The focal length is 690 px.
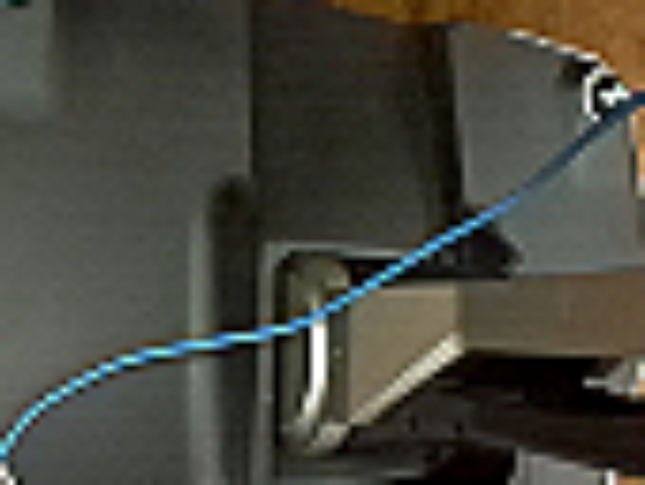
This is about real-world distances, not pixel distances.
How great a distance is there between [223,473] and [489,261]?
264 millimetres

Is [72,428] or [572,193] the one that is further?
[572,193]

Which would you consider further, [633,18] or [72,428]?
[633,18]

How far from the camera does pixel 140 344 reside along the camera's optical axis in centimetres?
43.0

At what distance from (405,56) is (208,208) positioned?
10.56 inches

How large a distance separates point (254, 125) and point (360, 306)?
0.194 m

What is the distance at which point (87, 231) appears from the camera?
0.429 m

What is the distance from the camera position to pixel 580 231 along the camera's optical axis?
0.624 metres

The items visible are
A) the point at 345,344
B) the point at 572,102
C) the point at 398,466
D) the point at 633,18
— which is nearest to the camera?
the point at 345,344

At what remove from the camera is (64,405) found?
16.56 inches

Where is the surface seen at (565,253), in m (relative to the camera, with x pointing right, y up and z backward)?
(0.214, -0.010, -0.607)

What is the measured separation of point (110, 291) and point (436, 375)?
0.207m

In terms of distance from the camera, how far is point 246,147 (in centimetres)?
48.4

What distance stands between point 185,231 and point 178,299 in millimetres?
45

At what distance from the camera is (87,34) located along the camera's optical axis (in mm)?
454

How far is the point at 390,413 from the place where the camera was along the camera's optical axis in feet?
1.207

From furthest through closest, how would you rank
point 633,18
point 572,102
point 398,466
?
point 633,18, point 572,102, point 398,466

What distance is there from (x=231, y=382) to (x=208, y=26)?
254 millimetres

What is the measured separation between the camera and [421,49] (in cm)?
62.5

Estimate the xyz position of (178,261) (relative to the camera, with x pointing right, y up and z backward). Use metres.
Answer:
(-0.093, -0.012, -0.445)

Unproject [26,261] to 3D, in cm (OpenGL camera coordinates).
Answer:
(-17.7, -1.1, -41.3)

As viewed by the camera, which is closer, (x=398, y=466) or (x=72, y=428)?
(x=72, y=428)

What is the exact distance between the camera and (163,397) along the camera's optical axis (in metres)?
0.439
